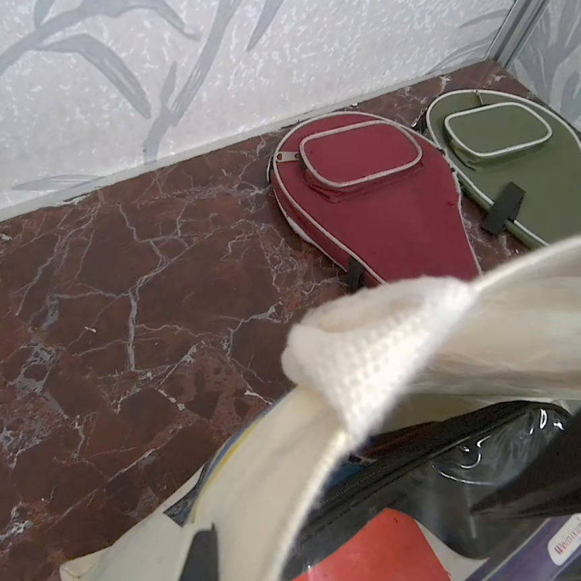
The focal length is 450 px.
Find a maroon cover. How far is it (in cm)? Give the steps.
Position in the image: (363, 184)
Edges: (289, 224), (456, 182)
Size in the image = sqrt((456 - 289)^2 + (224 - 182)^2) = 172 px
Real size: about 19.2 cm
Distance from the camera = focal length * real size / size in the image = 450 * 19.2 / 172 = 50.2 cm
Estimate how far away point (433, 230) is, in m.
0.472
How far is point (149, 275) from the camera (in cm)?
46.3
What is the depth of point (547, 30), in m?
0.687
